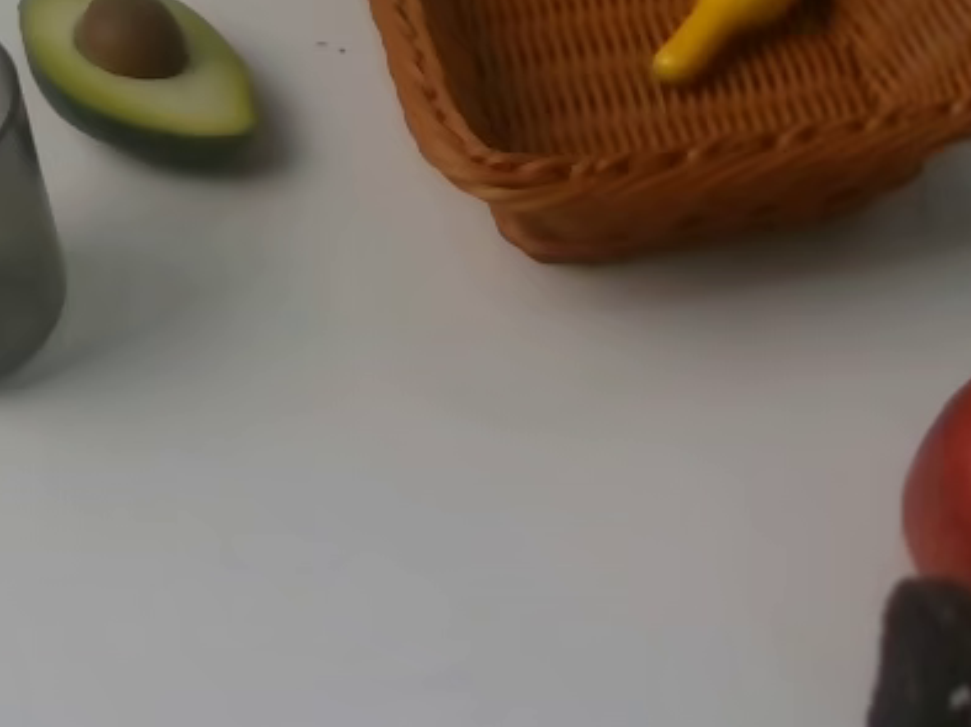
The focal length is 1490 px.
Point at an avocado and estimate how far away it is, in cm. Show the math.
Location: (129, 62)
Endpoints: (20, 15), (255, 123)
Span in the image = sqrt((255 - 20)^2 + (123 - 15)^2) = 259 px
Actual span ≈ 8.9 cm
Depth = focal length * actual span / span in the image = 1490 * 8.9 / 259 = 51.2 cm
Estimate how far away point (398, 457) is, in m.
0.440
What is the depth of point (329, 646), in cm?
40.4
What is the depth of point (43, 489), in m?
0.437
